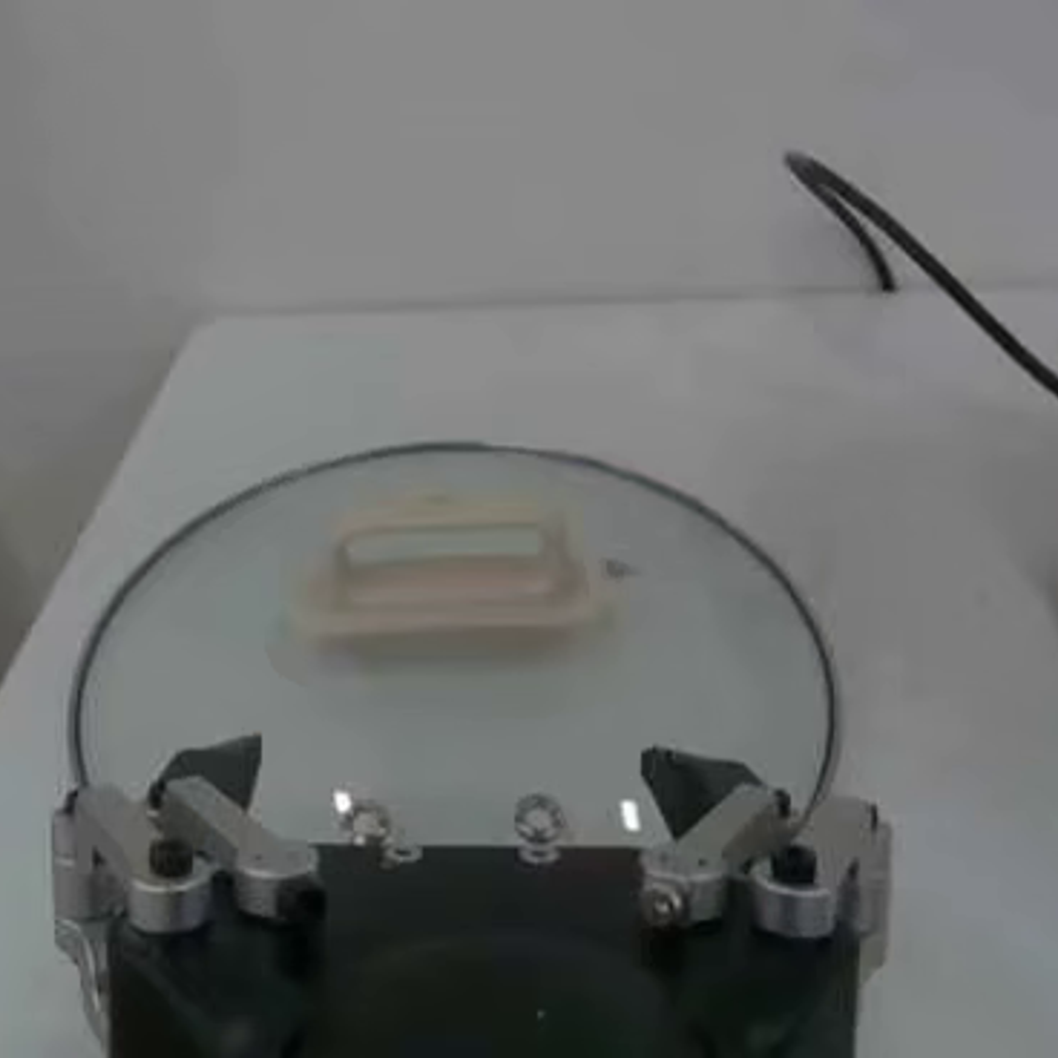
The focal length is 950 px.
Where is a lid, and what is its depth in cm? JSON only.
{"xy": [619, 636], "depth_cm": 35.8}
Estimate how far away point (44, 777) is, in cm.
33.0
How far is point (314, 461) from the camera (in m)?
0.477
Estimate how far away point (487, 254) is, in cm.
59.8
